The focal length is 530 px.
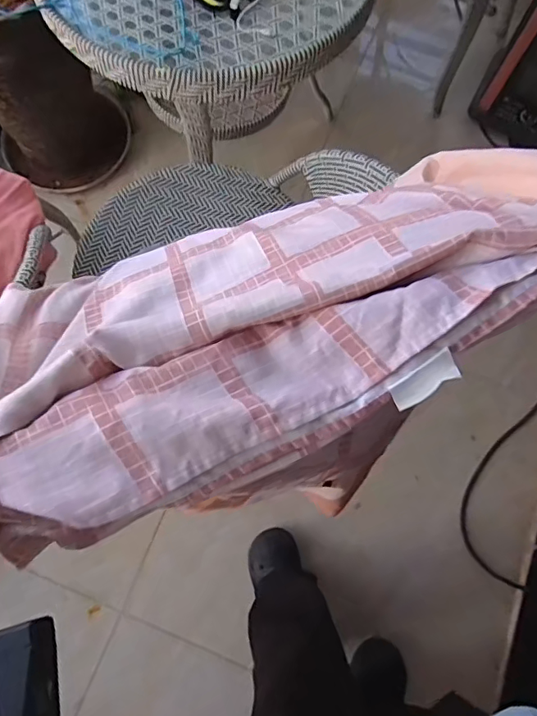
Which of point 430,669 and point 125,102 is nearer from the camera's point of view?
point 430,669

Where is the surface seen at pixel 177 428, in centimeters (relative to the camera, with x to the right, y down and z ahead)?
(-5.8, 4.4, 34.0)

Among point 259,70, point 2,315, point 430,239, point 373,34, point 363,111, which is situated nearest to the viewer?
point 430,239

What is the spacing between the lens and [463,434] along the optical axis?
4.061 feet

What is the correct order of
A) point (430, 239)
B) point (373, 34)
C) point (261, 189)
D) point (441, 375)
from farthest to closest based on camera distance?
point (373, 34) > point (261, 189) > point (430, 239) > point (441, 375)

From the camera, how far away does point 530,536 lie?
3.772 ft

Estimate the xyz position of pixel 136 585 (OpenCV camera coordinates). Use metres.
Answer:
(-0.278, 0.476, 1.146)

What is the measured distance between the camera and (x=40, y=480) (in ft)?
1.078

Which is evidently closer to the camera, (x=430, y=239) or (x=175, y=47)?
(x=430, y=239)

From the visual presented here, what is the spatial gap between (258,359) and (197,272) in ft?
0.419

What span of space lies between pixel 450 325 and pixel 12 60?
1161 mm

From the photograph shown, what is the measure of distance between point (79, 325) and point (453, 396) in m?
1.016

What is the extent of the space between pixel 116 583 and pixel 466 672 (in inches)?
28.80

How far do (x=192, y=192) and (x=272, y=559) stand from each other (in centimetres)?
73.3

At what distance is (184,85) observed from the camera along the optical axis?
0.766 metres

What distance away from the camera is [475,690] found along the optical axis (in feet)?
3.530

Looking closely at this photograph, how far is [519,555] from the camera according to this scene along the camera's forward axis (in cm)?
114.1

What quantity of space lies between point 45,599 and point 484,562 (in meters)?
0.981

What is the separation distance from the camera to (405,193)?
478mm

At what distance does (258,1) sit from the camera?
2.623 ft

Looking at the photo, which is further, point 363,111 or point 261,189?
point 363,111

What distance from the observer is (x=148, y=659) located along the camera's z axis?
3.616ft

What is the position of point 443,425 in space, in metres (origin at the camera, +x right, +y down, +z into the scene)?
(0.411, 0.156, 1.242)
